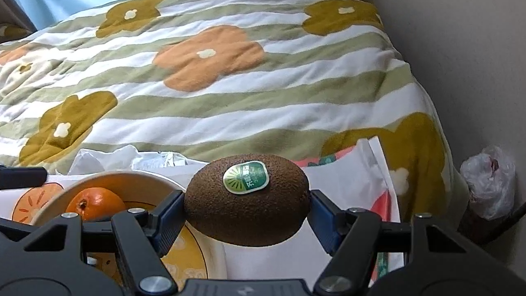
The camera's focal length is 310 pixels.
> Is the brown kiwi narrower than 30 mm or not? Reply YES or NO.
NO.
> Going from the bowl seen at column 142, row 179 to the orange seen at column 97, row 203, what are the camera-frame left/right, up/down and forward/back distances? Report lengths in millimetres.
Left by 31 mm; down by 17 mm; back by 32 mm.
> In the picture, is the orange seen at column 97, row 203 further left or further right than the small plastic bag seen at column 490, row 179?
Left.
> Thinking about the small plastic bag seen at column 490, row 179, would the bowl seen at column 142, row 179 need to go farther away from the camera or closer to the camera to end up in the same spot?
Farther.
